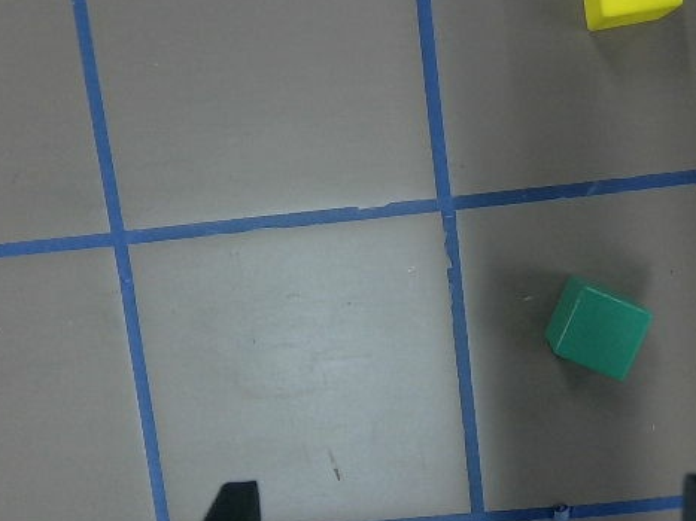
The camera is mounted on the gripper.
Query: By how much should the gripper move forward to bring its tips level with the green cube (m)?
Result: 0.287
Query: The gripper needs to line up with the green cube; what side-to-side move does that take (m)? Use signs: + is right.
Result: +0.105
